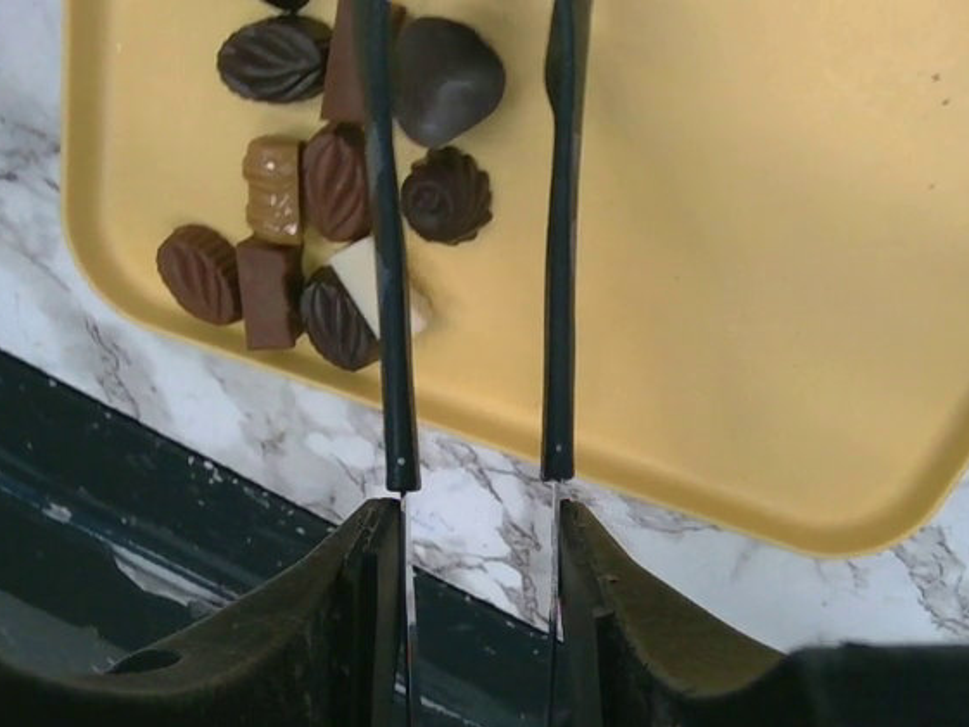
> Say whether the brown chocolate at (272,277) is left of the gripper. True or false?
true
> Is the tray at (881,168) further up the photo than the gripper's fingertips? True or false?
True.
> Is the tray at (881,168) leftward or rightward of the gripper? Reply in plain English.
Measured against the claw, the tray at (881,168) lies right.
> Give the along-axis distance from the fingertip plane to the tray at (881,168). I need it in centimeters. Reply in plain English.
Moving straight along its axis, the tool tip reaches the level of the tray at (881,168) after 11.1 centimeters.
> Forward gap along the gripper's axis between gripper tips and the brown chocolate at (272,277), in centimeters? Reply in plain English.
The fingertips would come level with the brown chocolate at (272,277) after a forward move of 10.5 centimeters.
